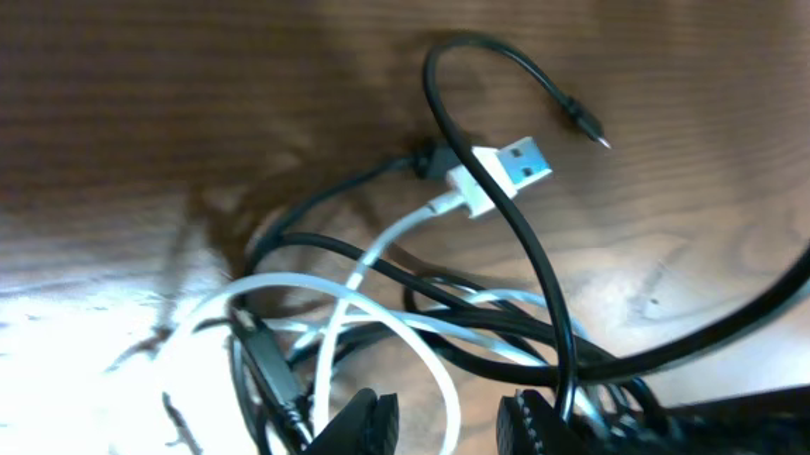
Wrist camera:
What's the remaining forward stroke to the white USB plug at (517, 166)? I need it in mm. Return JSON.
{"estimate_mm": 101}
sideways and vertical correction to aim the gripper at the white USB plug at (517, 166)? I need it in mm. Return JSON. Count right and down as positive.
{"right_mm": 26, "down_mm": -25}
Robot, is the small plug at (582, 117) under 290 mm from your finger tips? Return JSON.
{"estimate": true}
